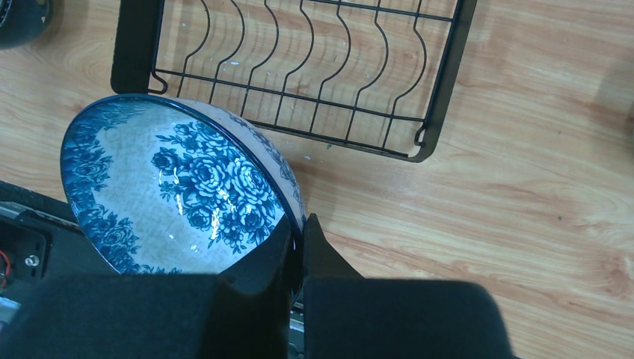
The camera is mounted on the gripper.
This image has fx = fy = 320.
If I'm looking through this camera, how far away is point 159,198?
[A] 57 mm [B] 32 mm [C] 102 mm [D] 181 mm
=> [D]
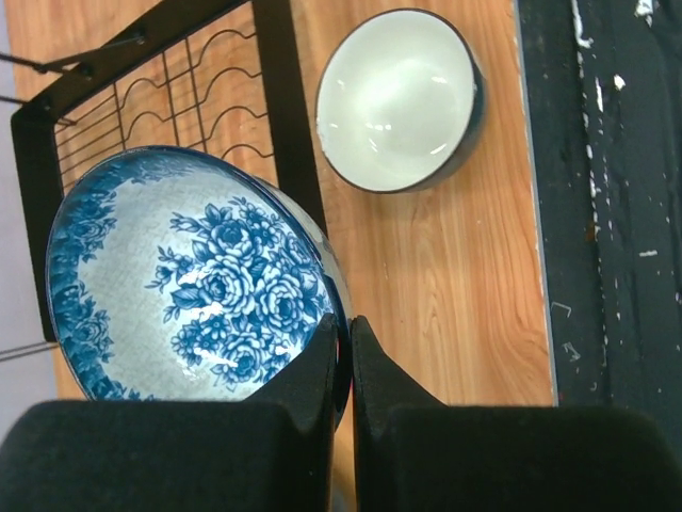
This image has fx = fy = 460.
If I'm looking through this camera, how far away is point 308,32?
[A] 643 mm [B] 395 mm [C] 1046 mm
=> [B]
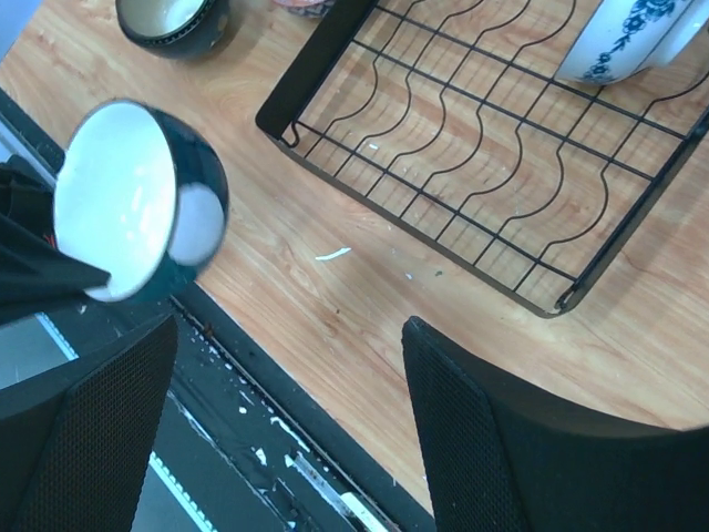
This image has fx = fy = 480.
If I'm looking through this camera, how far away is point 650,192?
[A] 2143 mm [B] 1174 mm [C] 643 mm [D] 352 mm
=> [D]
